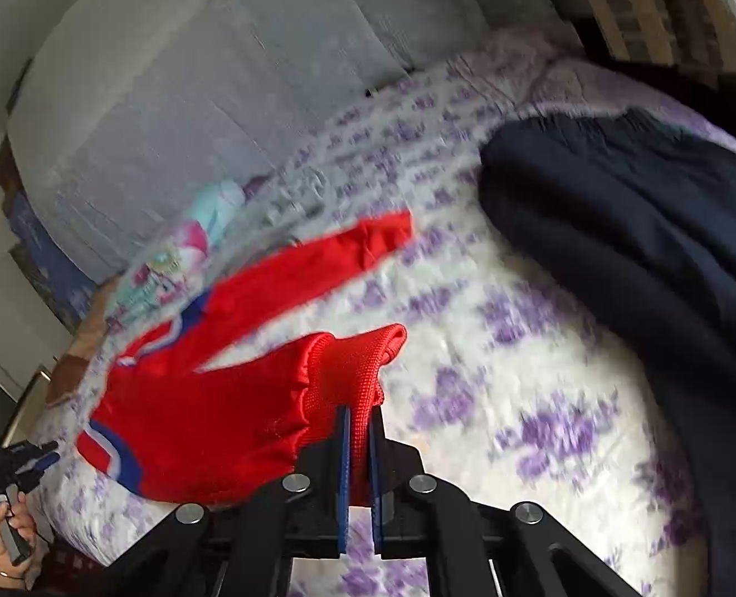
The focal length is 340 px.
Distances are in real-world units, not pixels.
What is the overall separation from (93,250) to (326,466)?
1.492 metres

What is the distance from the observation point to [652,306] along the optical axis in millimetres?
129

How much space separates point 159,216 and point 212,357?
897 millimetres

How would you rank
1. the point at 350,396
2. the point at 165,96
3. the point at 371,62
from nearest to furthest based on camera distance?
the point at 350,396 → the point at 371,62 → the point at 165,96

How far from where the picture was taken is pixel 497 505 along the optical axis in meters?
0.131

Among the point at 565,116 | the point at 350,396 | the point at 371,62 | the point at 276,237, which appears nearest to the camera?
the point at 350,396

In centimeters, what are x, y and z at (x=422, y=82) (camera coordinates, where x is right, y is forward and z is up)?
(12.2, 64.7, 48.4)

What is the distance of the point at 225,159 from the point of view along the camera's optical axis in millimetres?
901

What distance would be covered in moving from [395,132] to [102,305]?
107.2 cm

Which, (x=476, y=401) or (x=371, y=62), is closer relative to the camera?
(x=476, y=401)

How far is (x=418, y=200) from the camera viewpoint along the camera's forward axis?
1.402 ft

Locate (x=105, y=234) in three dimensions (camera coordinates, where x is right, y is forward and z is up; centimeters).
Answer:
(-101.0, 103.0, 27.6)

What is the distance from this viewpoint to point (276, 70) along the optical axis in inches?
27.64

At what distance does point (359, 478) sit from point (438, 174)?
43.8cm

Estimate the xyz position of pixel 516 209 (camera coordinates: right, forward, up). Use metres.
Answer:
(0.121, 0.256, 0.075)

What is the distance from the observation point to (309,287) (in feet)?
1.287

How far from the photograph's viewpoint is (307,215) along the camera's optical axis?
49.8cm

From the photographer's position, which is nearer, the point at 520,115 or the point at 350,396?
the point at 350,396

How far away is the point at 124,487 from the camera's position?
0.283 m

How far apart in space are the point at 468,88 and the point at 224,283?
0.604 metres

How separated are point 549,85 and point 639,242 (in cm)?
54.0

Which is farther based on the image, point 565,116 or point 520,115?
point 520,115

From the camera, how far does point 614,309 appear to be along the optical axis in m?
0.156
